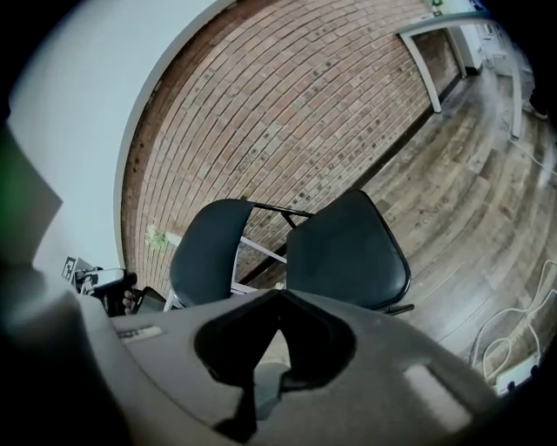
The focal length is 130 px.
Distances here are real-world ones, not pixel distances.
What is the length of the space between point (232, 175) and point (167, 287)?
6.061ft

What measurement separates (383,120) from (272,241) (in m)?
1.25

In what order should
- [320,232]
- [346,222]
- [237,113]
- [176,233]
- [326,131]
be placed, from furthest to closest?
[176,233], [326,131], [237,113], [320,232], [346,222]

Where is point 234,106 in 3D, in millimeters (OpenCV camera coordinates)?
(-228, -603, 525)

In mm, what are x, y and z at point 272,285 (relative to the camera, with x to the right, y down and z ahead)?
(-54, 559, 1114)

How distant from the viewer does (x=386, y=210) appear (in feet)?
2.17

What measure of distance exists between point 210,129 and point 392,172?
119.7cm

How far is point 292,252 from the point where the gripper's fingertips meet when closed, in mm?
452

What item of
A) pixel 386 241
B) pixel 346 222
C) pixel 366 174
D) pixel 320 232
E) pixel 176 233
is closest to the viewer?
pixel 386 241

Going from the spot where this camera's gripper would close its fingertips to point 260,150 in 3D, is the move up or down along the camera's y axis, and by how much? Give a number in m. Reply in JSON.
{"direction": "up", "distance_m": 0.467}

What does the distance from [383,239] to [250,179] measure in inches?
28.83

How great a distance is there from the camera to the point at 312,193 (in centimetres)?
88.8

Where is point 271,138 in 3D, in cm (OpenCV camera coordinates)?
(-4.3, -46.8, 65.2)

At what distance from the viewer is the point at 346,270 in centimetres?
33.1

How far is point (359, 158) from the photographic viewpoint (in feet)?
2.50

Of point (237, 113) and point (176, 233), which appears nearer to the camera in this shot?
point (237, 113)

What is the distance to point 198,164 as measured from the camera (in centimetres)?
66.7

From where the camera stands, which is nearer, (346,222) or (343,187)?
(346,222)

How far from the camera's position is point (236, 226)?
0.45 metres

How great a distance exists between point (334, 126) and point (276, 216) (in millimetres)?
705

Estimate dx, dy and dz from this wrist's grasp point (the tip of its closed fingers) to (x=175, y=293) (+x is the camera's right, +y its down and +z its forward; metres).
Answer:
(-0.268, 0.133, 0.164)

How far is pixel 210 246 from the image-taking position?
0.38 metres

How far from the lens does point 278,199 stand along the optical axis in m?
0.88

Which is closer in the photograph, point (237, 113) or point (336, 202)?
point (336, 202)

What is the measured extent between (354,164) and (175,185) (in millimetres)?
1212

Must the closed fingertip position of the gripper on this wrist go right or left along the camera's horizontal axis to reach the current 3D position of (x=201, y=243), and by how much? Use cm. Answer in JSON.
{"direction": "left", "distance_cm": 23.4}

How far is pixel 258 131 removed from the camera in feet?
2.03
